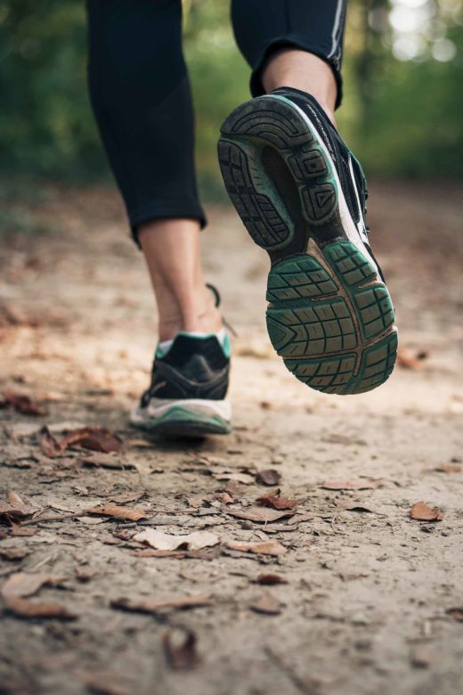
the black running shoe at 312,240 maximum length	26.0 cm.
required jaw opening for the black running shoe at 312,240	8.4 cm.
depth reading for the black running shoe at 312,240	102.0 cm.
